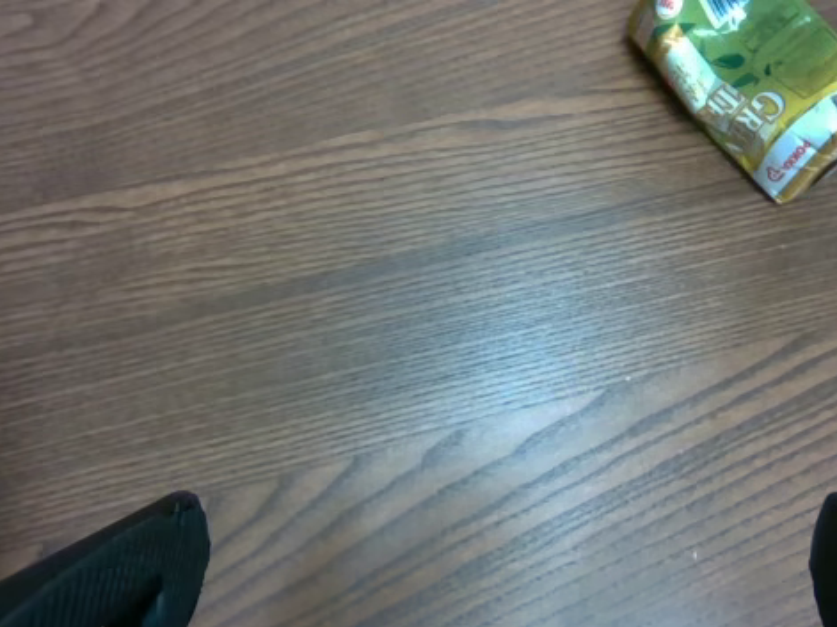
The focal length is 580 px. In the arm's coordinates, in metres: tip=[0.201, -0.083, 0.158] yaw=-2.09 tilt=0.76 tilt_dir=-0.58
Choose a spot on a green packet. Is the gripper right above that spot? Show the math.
Green packet: pixel (775, 87)
Going straight down, the gripper lands at: (473, 510)
Gap right in the picture ≈ 0.139 m
Gap up in the picture ≈ 0.196 m
Picture right, in the arm's axes = (cos(yaw), sin(yaw)) = (cos(-2.09), sin(-2.09)) = (-0.496, -0.868)
Picture up, in the arm's axes = (-sin(yaw), cos(yaw)) = (0.868, -0.496)
Move = gap right · picture right + gap up · picture up = 0.139 · (-0.496, -0.868) + 0.196 · (0.868, -0.496) = (0.101, -0.218) m
Goal = tip + move = (0.201, -0.083) + (0.101, -0.218) = (0.302, -0.301) m
Distance to move = √(0.101² + (-0.218)²) = 0.240 m
Lined up (within 0.02 m)? 0.240 ≥ 0.02, so no
